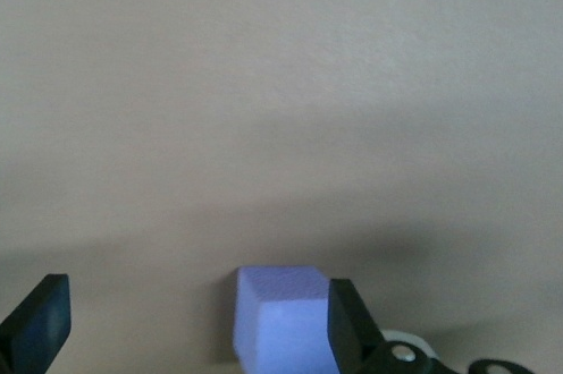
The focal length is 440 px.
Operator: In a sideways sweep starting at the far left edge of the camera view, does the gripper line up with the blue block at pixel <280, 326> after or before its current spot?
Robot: after
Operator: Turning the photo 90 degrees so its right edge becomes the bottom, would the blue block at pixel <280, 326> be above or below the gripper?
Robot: below
